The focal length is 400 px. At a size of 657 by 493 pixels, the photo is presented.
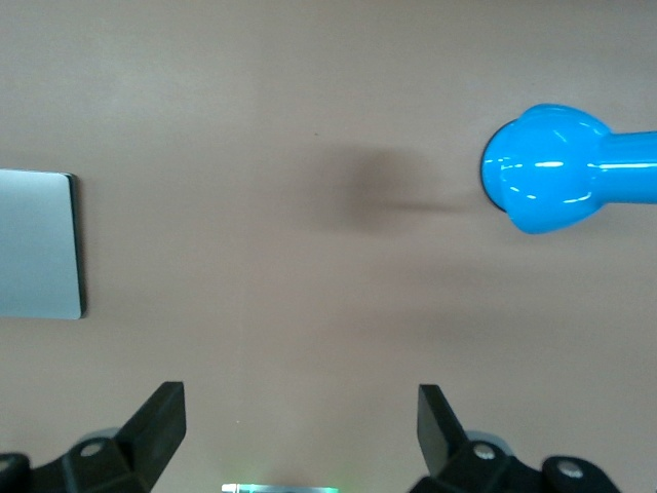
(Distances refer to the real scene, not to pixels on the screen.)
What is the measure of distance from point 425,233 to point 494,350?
0.228 m

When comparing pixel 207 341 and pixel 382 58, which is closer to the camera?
pixel 382 58

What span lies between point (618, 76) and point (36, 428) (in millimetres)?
1018

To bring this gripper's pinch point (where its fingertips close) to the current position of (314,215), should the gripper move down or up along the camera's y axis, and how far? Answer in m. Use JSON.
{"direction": "up", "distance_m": 0.107}

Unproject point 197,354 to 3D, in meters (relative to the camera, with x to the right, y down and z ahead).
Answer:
(-0.205, 0.164, 0.609)

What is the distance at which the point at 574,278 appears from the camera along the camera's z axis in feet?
2.025

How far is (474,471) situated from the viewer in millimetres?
96

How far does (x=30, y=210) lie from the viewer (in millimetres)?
541

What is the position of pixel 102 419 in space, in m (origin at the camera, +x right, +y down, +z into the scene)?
(-0.363, 0.272, 0.624)

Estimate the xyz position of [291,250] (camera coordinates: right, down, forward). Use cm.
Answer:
(-5.8, 0.3, 58.2)

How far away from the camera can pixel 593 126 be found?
12.30 inches

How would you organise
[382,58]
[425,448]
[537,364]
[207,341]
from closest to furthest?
[425,448]
[382,58]
[207,341]
[537,364]

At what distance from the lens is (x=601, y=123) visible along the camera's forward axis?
317mm

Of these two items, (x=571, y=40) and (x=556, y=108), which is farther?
(x=571, y=40)

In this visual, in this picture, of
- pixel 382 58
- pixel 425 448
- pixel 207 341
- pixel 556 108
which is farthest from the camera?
pixel 207 341

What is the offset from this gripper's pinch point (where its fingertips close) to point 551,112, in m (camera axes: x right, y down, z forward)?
(0.196, -0.173, 0.167)

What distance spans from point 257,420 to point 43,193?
0.458 m

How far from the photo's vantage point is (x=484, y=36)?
0.533m

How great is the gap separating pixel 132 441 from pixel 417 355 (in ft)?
1.853

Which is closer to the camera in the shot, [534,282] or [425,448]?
[425,448]

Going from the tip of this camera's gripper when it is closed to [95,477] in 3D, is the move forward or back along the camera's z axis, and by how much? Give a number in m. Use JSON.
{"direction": "back", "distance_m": 0.069}

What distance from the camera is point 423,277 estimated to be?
1.977 ft

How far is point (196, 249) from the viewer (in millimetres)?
574

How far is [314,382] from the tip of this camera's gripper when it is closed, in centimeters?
49.2

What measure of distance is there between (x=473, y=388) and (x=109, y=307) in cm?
58.4

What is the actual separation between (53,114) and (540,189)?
0.592 metres

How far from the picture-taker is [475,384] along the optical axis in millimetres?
648
